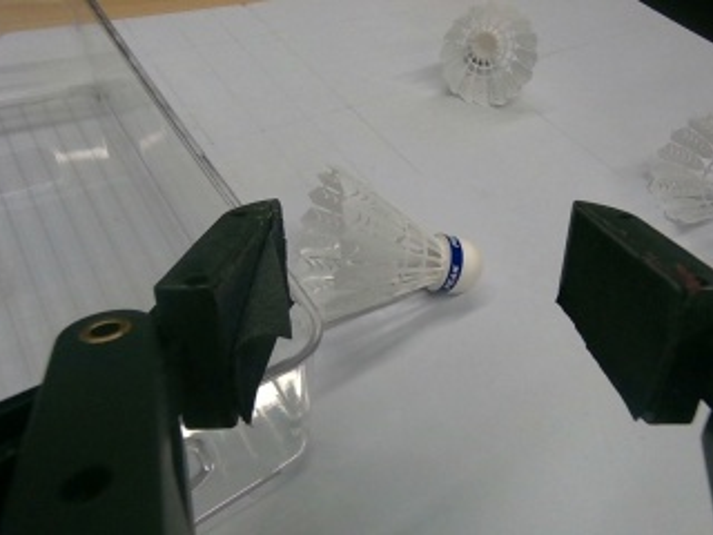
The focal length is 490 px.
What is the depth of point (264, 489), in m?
0.160
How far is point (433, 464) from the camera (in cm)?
17.4
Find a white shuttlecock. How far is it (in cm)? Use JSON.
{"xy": [489, 52], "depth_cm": 33.1}
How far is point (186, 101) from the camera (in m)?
0.286
